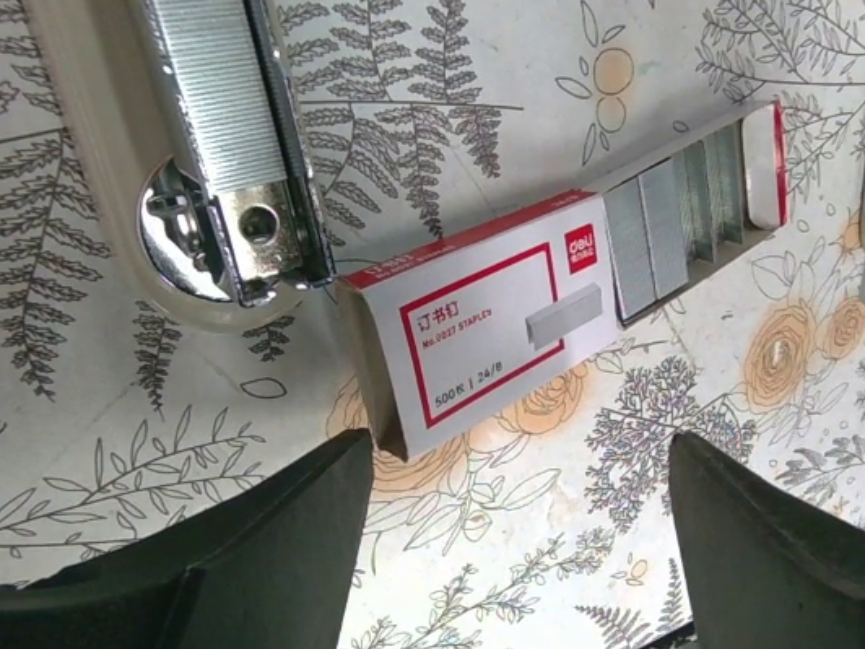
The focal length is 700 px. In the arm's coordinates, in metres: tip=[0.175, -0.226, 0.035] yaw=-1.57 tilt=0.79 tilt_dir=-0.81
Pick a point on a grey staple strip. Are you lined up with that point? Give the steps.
Grey staple strip: at (578, 308)
Going straight down, the gripper lands at: (496, 426)
Gap right in the image ≈ 0.027 m
Gap up in the image ≈ 0.021 m
Image right, in the arm's axes = (cos(yaw), sin(yaw)) = (cos(-1.57), sin(-1.57)) = (0.001, -1.000)
Image up, in the arm's axes = (-sin(yaw), cos(yaw)) = (1.000, 0.001)
Move = gap right × image right + gap up × image up = 0.027 × (0.001, -1.000) + 0.021 × (1.000, 0.001) = (0.021, -0.027) m
New position = tip + move = (0.175, -0.226) + (0.021, -0.027) = (0.196, -0.253) m
Length of the move = √(0.021² + (-0.027)²) = 0.034 m
Lined up (within 0.02 m)? 0.034 ≥ 0.02, so no
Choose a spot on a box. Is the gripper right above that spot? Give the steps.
Box: at (478, 314)
Going straight down, the gripper lands at: (496, 426)
Gap right in the image ≈ -0.004 m
Gap up in the image ≈ 0.027 m
Image right, in the arm's axes = (cos(yaw), sin(yaw)) = (cos(-1.57), sin(-1.57)) = (0.001, -1.000)
Image up, in the arm's axes = (-sin(yaw), cos(yaw)) = (1.000, 0.001)
Move = gap right × image right + gap up × image up = -0.004 × (0.001, -1.000) + 0.027 × (1.000, 0.001) = (0.027, 0.004) m
New position = tip + move = (0.175, -0.226) + (0.027, 0.004) = (0.202, -0.222) m
Length of the move = √(0.027² + 0.004²) = 0.027 m
Lined up (within 0.02 m)? 0.027 ≥ 0.02, so no
